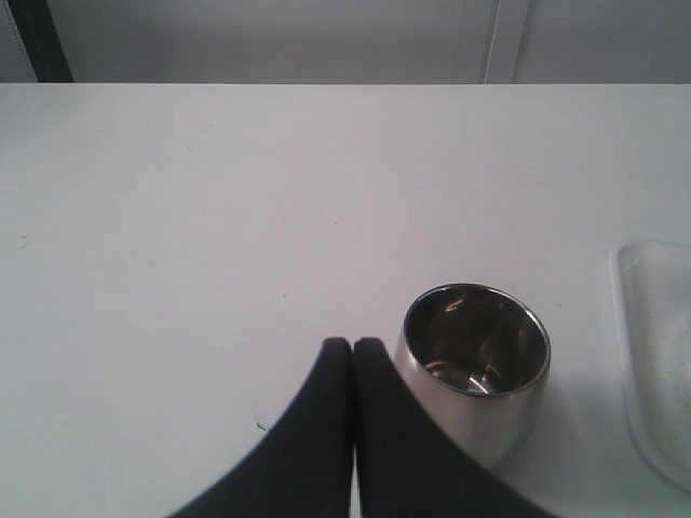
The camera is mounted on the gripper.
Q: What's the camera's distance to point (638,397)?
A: Approximately 30.1 cm.
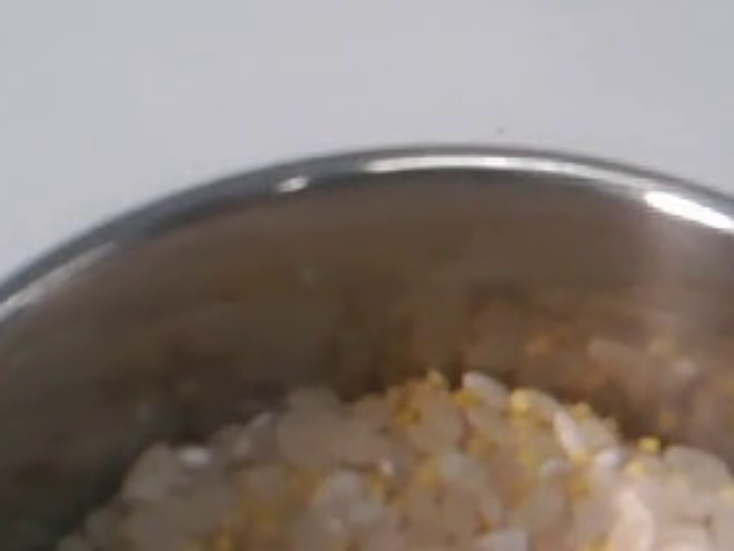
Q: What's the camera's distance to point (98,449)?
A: Approximately 10.7 cm.
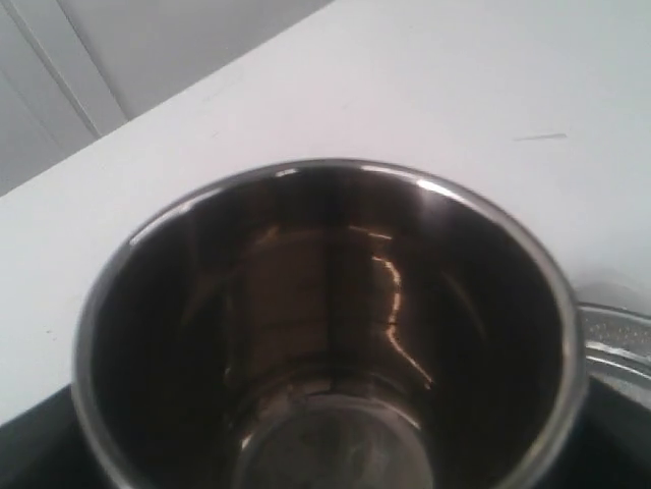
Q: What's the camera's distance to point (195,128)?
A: Approximately 44.1 cm.
